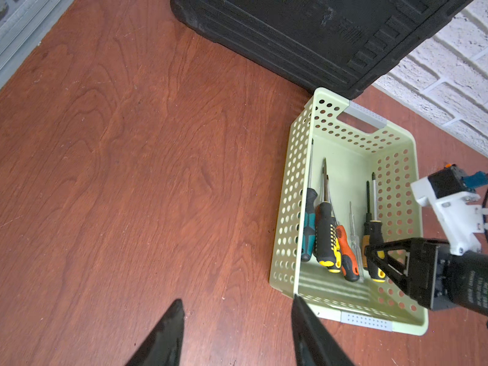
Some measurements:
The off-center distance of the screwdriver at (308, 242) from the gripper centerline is 99 mm right.
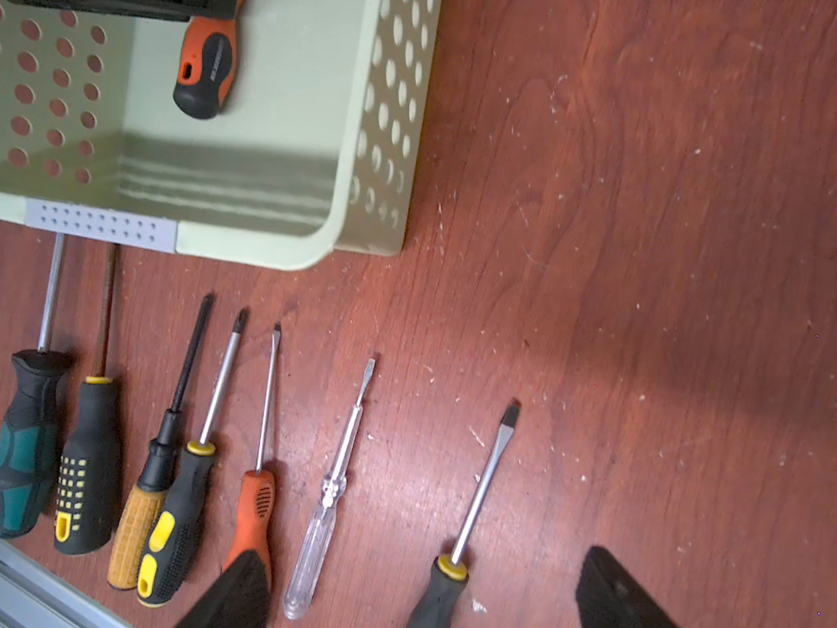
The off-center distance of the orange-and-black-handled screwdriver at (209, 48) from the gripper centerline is 116 mm left.
